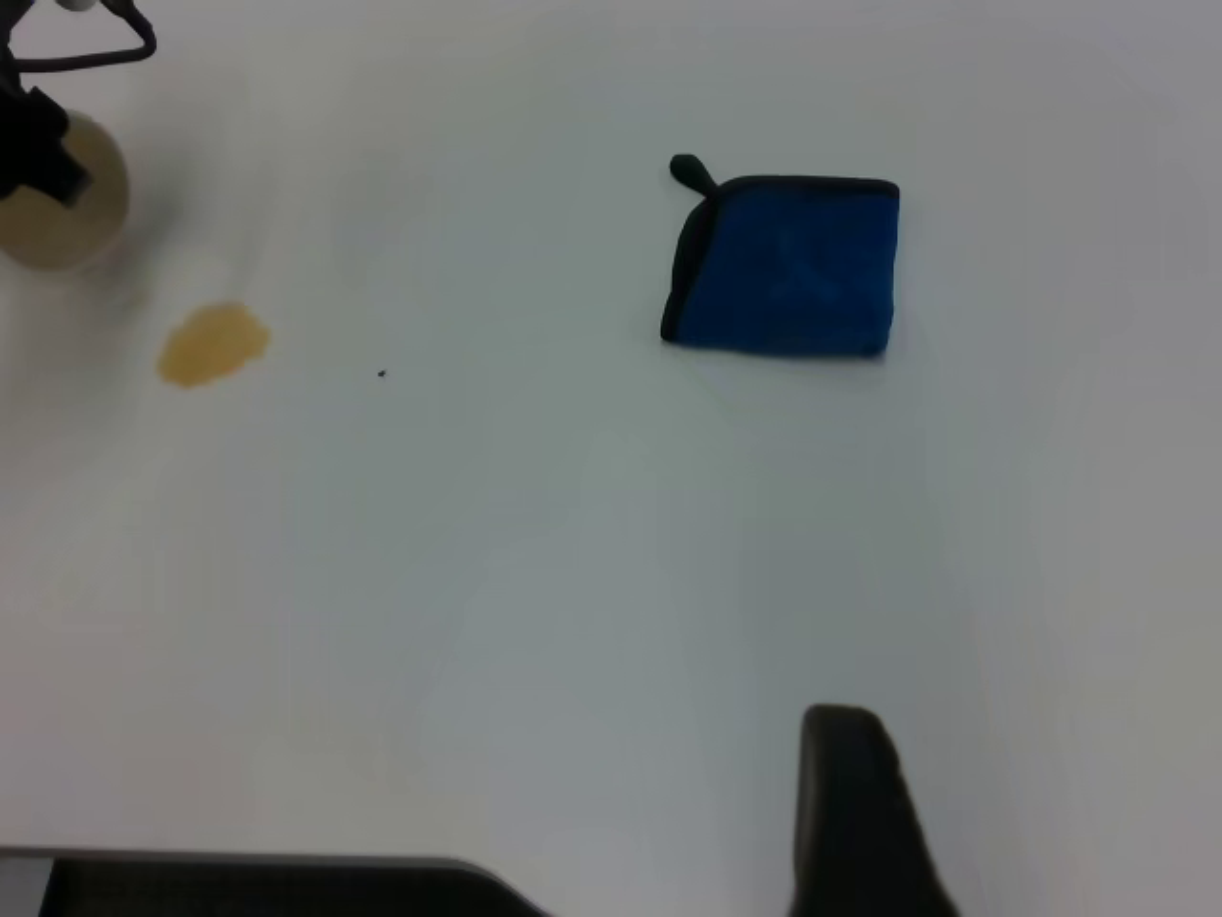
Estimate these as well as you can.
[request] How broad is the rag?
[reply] Just about 11.2 centimeters.
